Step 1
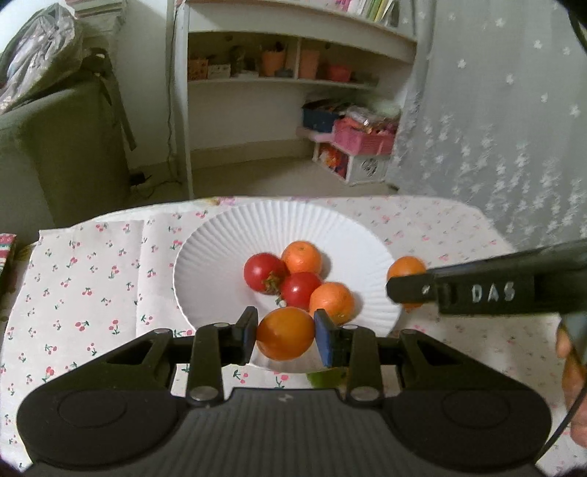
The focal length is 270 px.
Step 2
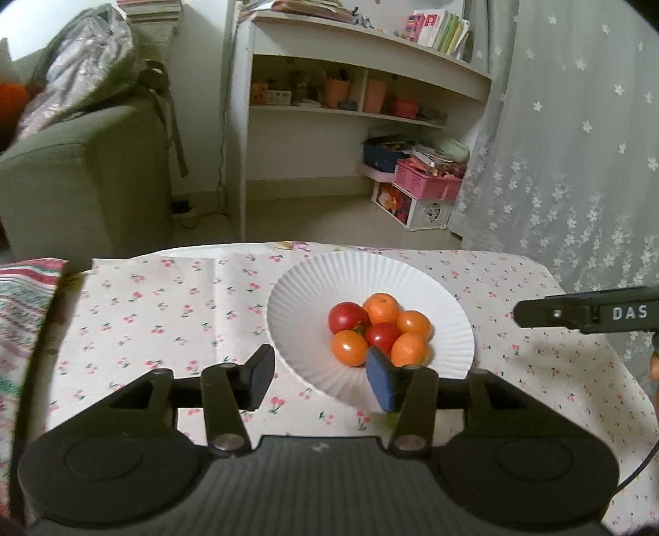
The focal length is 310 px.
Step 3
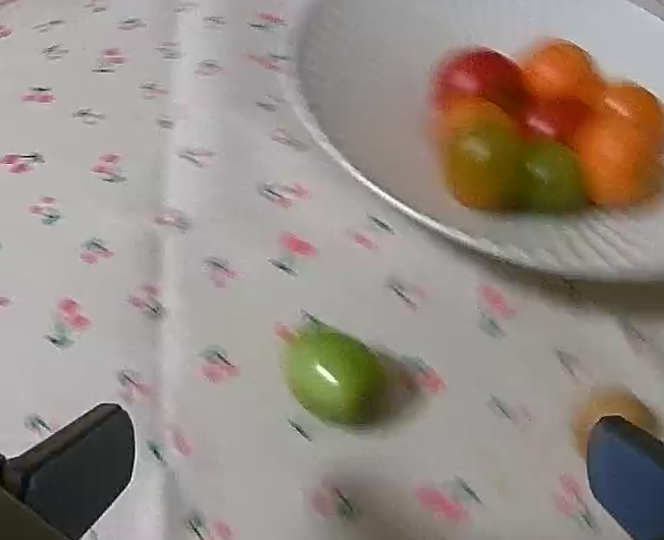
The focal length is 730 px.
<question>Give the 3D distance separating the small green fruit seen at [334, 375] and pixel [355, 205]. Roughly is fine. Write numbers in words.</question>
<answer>Nine centimetres.</answer>
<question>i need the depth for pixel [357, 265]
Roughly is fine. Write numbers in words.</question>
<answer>Twenty-seven centimetres.</answer>
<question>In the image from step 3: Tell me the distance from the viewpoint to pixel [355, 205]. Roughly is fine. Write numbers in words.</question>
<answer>Twenty-nine centimetres.</answer>
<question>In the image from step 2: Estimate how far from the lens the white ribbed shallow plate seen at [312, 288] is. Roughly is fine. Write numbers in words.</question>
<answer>Thirty-three centimetres.</answer>
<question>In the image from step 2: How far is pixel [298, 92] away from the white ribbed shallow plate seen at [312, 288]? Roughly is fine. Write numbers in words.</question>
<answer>Ninety-nine centimetres.</answer>
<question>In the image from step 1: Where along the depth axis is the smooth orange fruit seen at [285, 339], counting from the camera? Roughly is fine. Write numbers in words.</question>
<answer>Thirteen centimetres.</answer>
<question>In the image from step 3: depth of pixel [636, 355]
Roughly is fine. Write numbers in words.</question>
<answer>Twenty-five centimetres.</answer>
